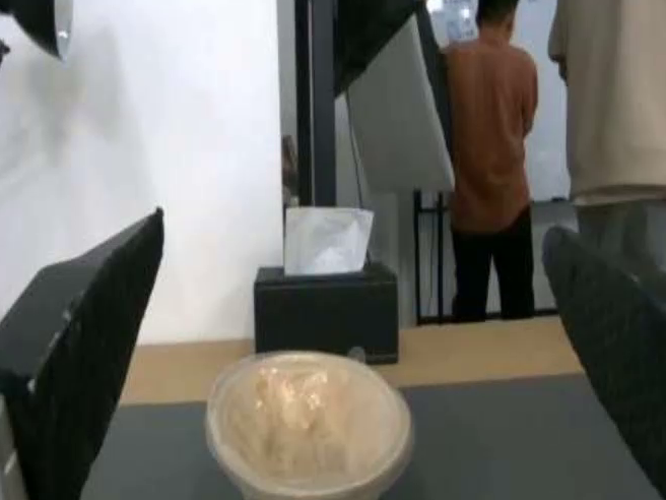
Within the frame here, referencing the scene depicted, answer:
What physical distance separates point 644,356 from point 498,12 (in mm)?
2476

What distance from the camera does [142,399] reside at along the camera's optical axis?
0.599 m

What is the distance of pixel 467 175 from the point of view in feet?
8.161

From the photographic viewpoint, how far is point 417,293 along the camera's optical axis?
3085mm

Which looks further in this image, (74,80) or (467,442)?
(74,80)

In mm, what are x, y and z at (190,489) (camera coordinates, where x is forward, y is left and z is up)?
(424, 123, -155)

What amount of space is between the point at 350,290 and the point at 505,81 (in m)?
1.926

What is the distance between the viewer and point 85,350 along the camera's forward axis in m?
0.095

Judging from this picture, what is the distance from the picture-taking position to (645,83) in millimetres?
1123

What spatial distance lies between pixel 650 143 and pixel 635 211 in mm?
134

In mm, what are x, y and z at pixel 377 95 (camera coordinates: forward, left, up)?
(1975, -178, 464)

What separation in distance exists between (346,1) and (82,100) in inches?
19.43

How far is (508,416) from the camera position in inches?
20.88

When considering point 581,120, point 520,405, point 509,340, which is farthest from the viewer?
point 581,120

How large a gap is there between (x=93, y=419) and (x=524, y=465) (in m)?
0.427

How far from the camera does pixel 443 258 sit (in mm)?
3047

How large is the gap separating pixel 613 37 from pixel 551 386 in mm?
861

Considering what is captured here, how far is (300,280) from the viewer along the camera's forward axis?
68.1 centimetres

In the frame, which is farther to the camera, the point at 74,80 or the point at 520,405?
the point at 74,80

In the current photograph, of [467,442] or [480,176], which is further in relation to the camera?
[480,176]

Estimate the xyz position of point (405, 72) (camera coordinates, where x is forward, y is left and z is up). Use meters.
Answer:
(1.820, -0.268, 0.488)

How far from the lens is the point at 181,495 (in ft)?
1.362

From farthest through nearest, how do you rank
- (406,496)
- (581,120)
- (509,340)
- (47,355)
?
(581,120) → (509,340) → (406,496) → (47,355)
